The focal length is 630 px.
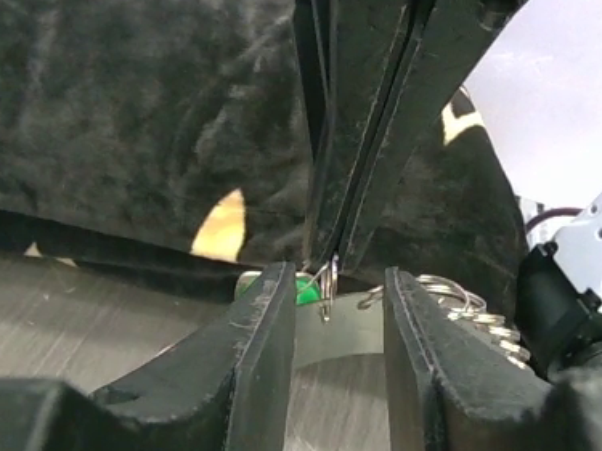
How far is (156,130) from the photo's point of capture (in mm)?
418

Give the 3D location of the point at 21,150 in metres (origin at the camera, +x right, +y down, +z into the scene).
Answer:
(-0.180, -0.049, 0.418)

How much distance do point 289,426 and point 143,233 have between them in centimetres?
16.8

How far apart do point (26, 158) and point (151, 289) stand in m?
0.147

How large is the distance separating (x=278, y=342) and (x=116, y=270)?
16.48 inches

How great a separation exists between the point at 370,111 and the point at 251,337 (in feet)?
0.217

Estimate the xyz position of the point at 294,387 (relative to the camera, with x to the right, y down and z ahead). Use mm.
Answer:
(-4, 120, 473)

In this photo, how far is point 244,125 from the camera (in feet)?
1.377

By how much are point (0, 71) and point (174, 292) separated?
20.4 centimetres

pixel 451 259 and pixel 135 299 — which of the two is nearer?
pixel 451 259

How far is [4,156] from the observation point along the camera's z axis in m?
0.418

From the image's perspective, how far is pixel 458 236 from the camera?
1.305ft

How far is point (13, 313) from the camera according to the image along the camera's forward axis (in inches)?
18.66

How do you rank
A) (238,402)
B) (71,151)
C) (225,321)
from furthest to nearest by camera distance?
(71,151)
(225,321)
(238,402)

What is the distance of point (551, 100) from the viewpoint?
663 mm

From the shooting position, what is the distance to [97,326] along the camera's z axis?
480 mm

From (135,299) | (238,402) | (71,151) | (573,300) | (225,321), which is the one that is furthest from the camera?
(135,299)

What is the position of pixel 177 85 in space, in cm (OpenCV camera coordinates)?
(-8.2, -9.3, 42.3)

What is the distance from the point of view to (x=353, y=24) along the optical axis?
0.131 metres

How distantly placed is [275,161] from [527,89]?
37.0cm

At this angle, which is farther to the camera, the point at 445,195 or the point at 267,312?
the point at 445,195

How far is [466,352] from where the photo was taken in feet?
0.297

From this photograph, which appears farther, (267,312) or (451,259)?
(451,259)
